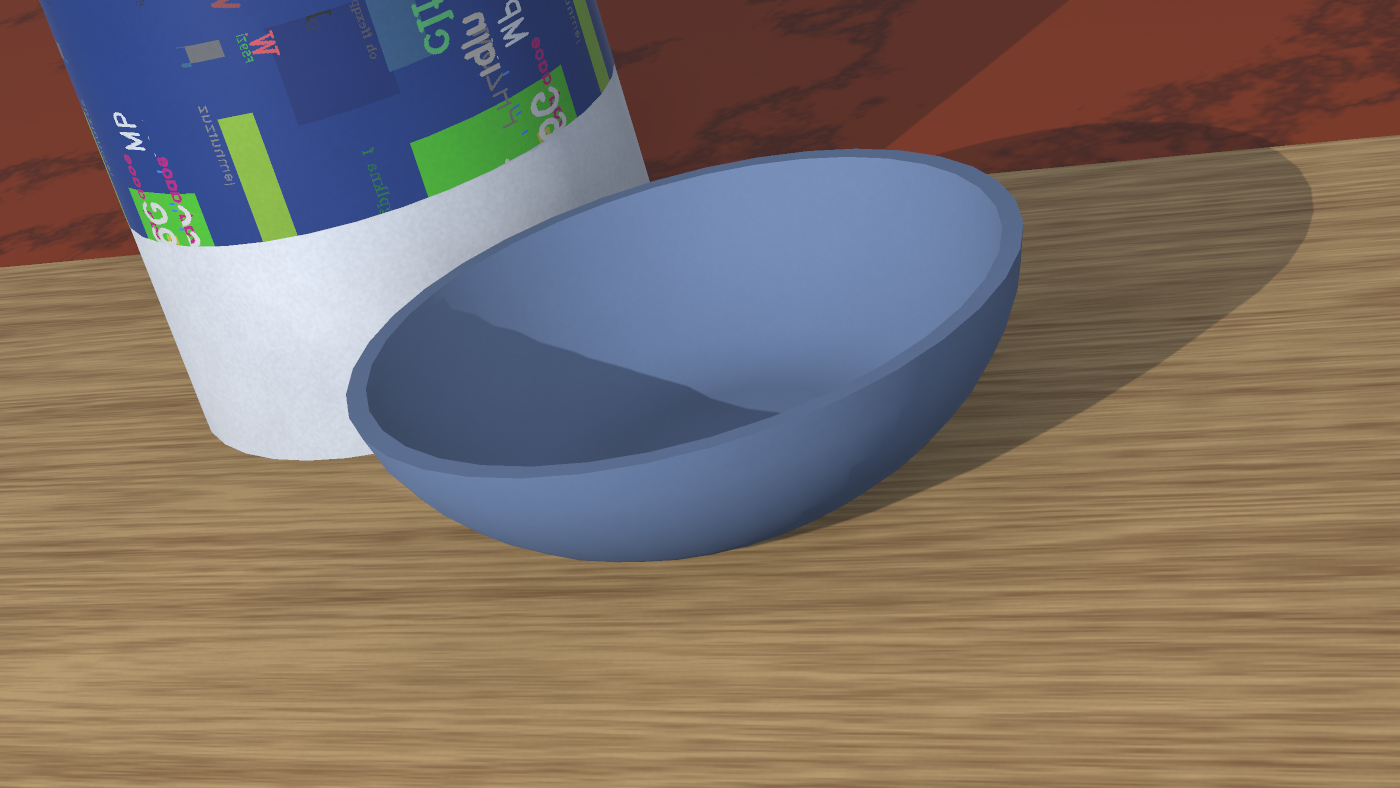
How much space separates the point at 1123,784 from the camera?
289mm

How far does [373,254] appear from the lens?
0.407 m

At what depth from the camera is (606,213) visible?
41.2 centimetres

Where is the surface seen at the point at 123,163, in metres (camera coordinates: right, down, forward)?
(-0.094, -0.037, 0.417)

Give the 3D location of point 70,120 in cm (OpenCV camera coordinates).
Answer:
(-16.2, -7.0, 66.1)

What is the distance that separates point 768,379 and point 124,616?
0.105m

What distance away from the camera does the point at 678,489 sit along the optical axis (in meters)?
0.328

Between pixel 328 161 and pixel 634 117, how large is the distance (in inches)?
5.97

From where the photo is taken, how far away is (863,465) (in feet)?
1.110

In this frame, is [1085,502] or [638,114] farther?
[638,114]

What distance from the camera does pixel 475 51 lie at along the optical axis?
0.403 metres

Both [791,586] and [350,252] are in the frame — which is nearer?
[791,586]

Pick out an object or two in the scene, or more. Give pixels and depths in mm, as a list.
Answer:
- bowl (696, 354): 408 mm

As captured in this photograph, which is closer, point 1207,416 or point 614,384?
point 1207,416

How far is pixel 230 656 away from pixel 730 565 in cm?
7.6

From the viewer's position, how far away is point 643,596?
0.356 m

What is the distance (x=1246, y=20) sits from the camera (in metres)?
0.497

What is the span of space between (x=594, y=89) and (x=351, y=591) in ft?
0.320
